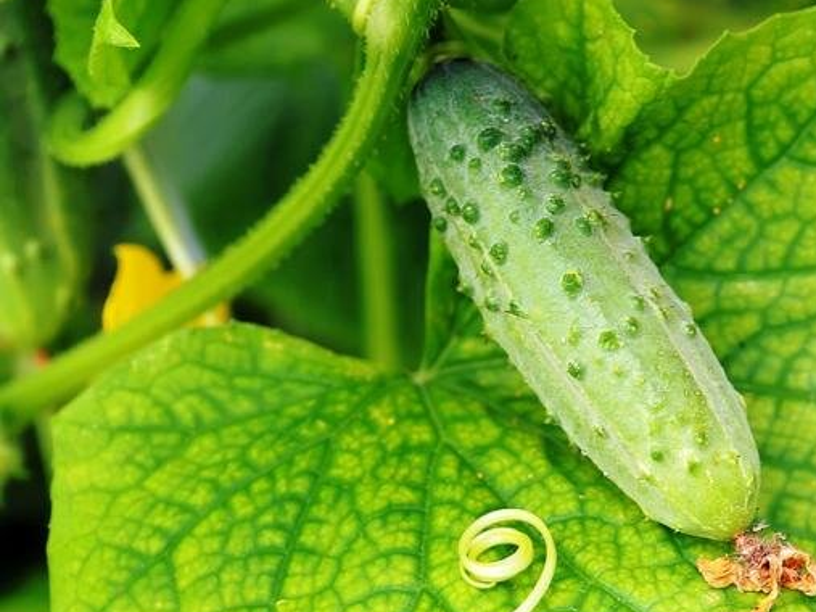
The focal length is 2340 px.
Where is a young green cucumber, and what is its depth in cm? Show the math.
Position in the image: (580, 303)
Opposite edges: (432, 71), (734, 532)
Size in pixels = √((734 − 432)² + (532 − 71)²) = 551 px
Physical size ≈ 9.2 cm
Distance = focal length × physical size / size in pixels = 2340 × 9.2 / 551 = 39.1 cm
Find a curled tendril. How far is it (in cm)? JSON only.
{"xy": [472, 574], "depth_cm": 39.5}
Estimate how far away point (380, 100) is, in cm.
40.6
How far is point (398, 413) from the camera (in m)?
0.422
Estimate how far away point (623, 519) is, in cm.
40.4
